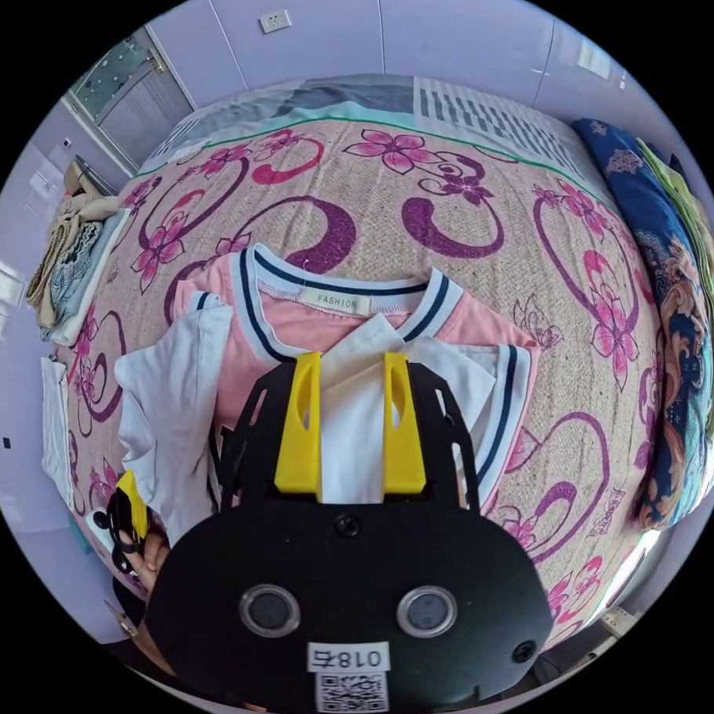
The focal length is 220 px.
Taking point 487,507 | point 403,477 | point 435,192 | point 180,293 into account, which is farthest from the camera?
point 435,192

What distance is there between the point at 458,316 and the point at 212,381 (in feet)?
0.737

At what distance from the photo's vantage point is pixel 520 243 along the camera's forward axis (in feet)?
0.666

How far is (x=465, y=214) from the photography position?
214mm

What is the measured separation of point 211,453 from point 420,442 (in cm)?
19.5

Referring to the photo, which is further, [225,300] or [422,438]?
[225,300]

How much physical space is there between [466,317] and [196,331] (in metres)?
0.245

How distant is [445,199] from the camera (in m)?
0.221

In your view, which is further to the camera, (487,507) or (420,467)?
(487,507)

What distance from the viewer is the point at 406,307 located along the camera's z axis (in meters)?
0.190

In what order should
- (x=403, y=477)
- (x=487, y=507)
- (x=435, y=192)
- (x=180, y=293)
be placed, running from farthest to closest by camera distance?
(x=435, y=192) → (x=180, y=293) → (x=487, y=507) → (x=403, y=477)

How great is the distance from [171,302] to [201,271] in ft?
0.194

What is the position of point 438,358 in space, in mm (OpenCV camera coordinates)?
(66, 1, 171)

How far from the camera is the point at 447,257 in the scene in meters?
0.202

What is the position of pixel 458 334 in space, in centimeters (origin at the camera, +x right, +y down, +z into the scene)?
(8.9, -2.0, 18.1)

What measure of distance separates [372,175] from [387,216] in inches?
3.28

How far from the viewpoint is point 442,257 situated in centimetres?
20.3

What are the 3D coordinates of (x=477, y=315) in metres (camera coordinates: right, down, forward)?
(0.108, -0.037, 0.178)

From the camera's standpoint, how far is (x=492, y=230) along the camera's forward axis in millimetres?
208

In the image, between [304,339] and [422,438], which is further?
[304,339]

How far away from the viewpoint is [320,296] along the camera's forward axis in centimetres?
19.3

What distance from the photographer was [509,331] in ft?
0.576

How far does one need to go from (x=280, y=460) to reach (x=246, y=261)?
0.201m
